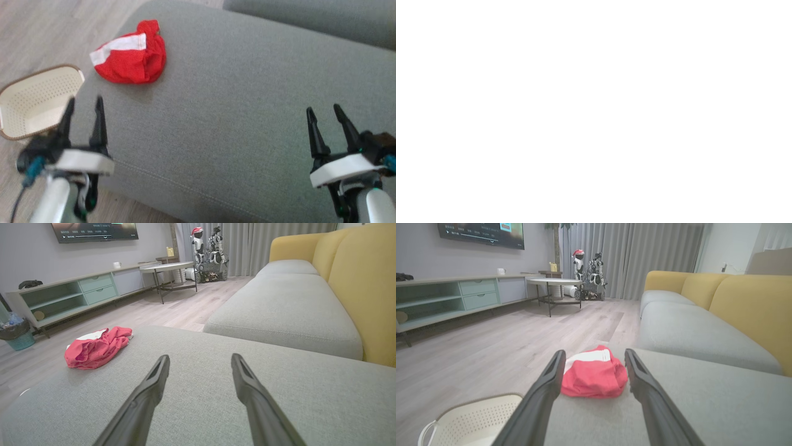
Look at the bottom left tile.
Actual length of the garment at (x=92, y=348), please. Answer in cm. approximately 20 cm
